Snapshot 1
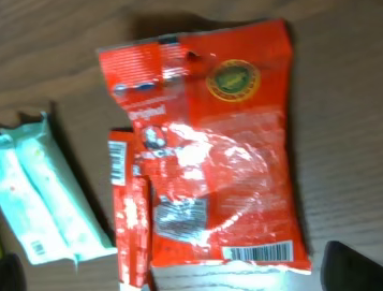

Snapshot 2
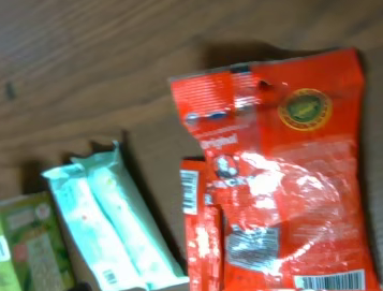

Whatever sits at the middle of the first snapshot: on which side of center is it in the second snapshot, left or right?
Right
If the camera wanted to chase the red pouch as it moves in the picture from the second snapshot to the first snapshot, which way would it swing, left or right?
Left
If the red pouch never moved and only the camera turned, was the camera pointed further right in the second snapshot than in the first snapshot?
No
